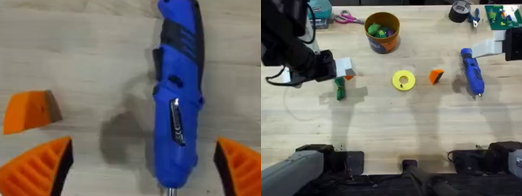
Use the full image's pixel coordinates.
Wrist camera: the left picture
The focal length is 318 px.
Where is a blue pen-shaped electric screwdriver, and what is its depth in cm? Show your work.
Location: (177, 96)
Edge pixels: (153, 98), (203, 98)
Size in the image = 203 - 153 = 50 px
Real size: about 5.2 cm
Distance = focal length * real size / size in the image = 318 * 5.2 / 50 = 33.1 cm
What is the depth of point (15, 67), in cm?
37.1
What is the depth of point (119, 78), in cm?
37.0
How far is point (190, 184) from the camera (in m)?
0.380
